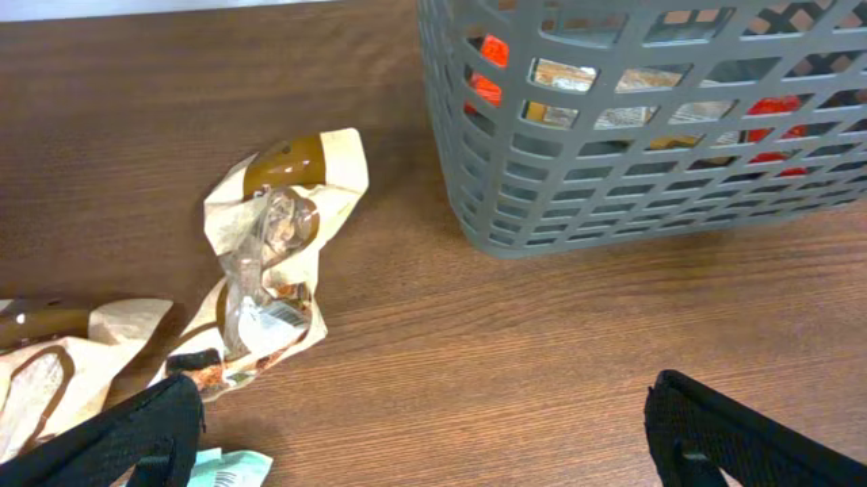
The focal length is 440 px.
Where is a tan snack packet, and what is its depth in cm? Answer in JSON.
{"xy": [281, 202], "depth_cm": 31.7}
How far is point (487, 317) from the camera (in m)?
0.34
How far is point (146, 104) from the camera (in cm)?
43.0
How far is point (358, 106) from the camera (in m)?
0.44
